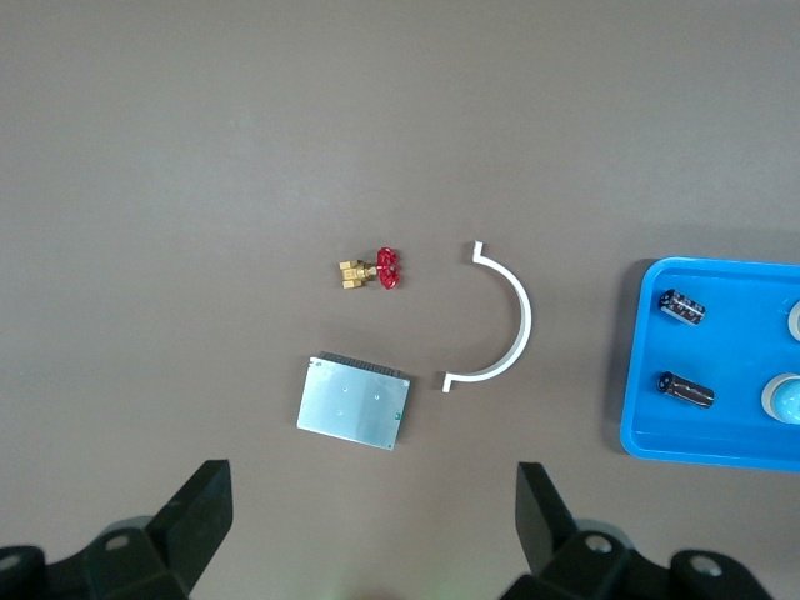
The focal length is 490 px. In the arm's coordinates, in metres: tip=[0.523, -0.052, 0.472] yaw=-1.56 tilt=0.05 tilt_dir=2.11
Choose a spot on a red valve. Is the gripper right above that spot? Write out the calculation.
Red valve: pixel (388, 265)
Going straight down, the gripper lands at: (411, 312)
Error right in the image ≈ -0.025 m
Error up in the image ≈ 0.062 m
Image right, in the arm's axes = (cos(yaw), sin(yaw)) = (cos(-1.56), sin(-1.56)) = (0.011, -1.000)
Image up, in the arm's axes = (-sin(yaw), cos(yaw)) = (1.000, 0.011)
Move = error right · image right + error up · image up = -0.025 · (0.011, -1.000) + 0.062 · (1.000, 0.011) = (0.062, 0.026) m
Goal = tip + move = (0.523, -0.052) + (0.062, 0.026) = (0.585, -0.026) m
Distance to move = √(0.062² + 0.026²) = 0.067 m
Lined up (within 0.02 m)? 0.067 ≥ 0.02, so no
